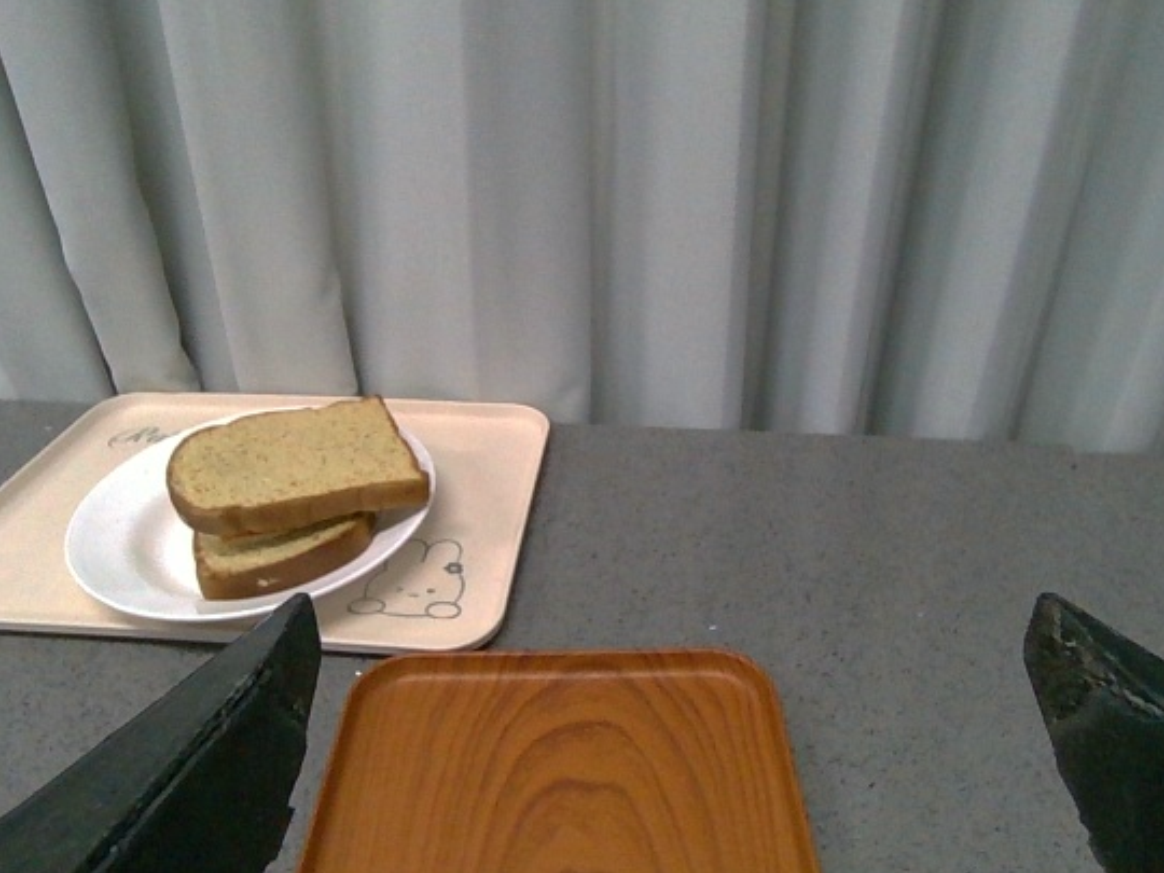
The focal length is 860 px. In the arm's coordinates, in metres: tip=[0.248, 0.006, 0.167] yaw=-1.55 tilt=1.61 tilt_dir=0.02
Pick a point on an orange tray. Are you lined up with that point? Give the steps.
Orange tray: pixel (509, 790)
Where the gripper would land if it went straight down: below the picture
Gap right in the picture ≈ -0.052 m
Gap up in the picture ≈ 0.195 m
Picture right, in the arm's axes = (cos(yaw), sin(yaw)) = (cos(-1.55), sin(-1.55)) = (0.021, -1.000)
Picture up, in the arm's axes = (-sin(yaw), cos(yaw)) = (1.000, 0.021)
Move = gap right × picture right + gap up × picture up = -0.052 × (0.021, -1.000) + 0.195 × (1.000, 0.021) = (0.194, 0.056) m
Goal = tip + move = (0.248, 0.006) + (0.194, 0.056) = (0.442, 0.062) m
Distance to move = √(0.194² + 0.056²) = 0.202 m
Lined up (within 0.02 m)? 0.202 ≥ 0.02, so no
